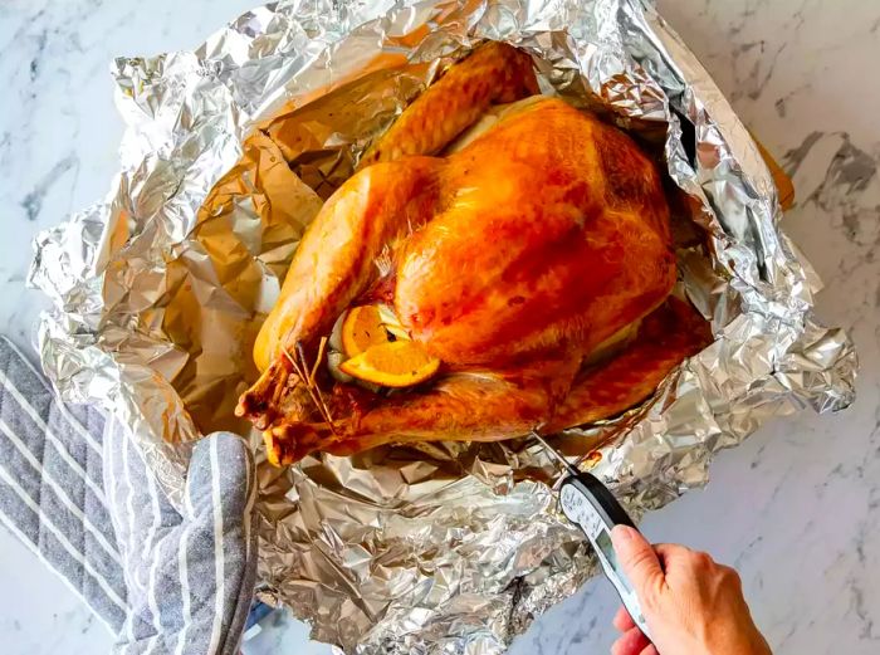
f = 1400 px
The estimated width of the orange slice at 392,365 is 35 millimeters.
Seen from the camera, the orange slice at 392,365 lies at a depth of 1088 millimeters.
The width of the roasted turkey is 265 millimeters.
In reality, the digital thermometer is 35 millimeters wide.
From the lens, the digital thermometer is about 1068 millimeters away.
The longest measurement of the orange slice at 392,365 is around 77 millimeters.
Relative to the camera, the roasted turkey sits at a depth of 1057 millimeters.
